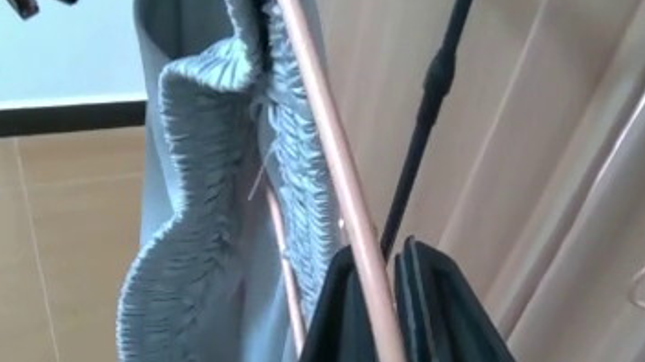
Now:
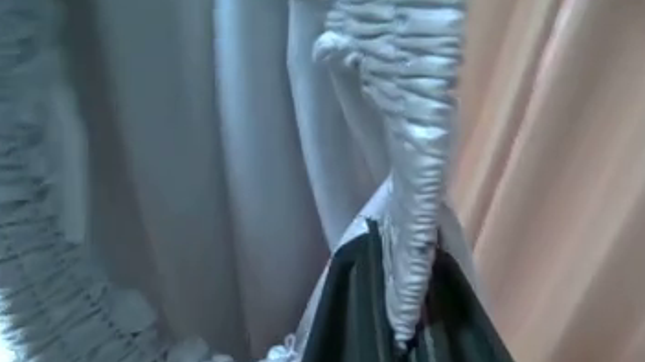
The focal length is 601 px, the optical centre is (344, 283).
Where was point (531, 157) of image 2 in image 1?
[580, 255]
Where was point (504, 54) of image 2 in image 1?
[567, 161]
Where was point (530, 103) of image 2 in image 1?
[585, 208]
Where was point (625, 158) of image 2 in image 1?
out of view
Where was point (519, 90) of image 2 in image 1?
[576, 195]
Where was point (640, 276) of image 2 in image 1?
out of view
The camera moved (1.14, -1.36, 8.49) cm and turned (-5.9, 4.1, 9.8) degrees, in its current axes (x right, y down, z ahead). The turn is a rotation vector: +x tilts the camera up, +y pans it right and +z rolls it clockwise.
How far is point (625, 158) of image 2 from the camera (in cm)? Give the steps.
Same point in image 1: out of view, so can't triangulate
Estimated depth ≈ 75.0 cm
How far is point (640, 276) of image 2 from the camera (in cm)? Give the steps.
Same point in image 1: out of view, so can't triangulate
Estimated depth ≈ 80.6 cm
